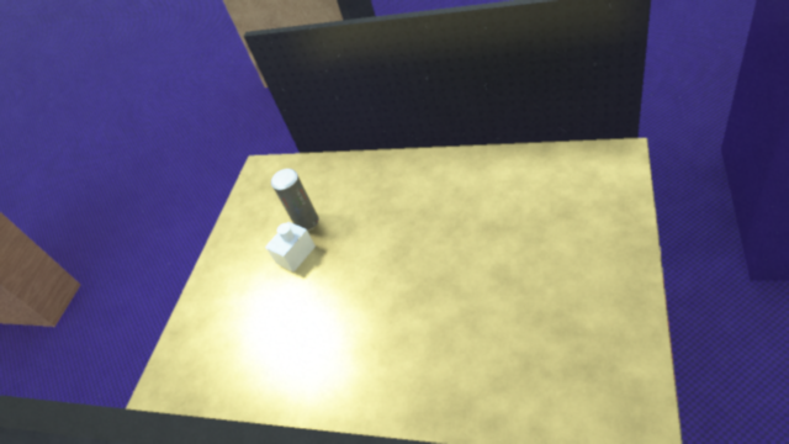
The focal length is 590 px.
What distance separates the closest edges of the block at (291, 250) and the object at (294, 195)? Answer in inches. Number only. 0.6
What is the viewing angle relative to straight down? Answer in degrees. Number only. 43
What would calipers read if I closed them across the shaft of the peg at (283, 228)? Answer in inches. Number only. 1.0
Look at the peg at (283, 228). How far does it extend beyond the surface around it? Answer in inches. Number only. 1.0
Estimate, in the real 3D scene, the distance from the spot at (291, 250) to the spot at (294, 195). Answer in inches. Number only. 4.2
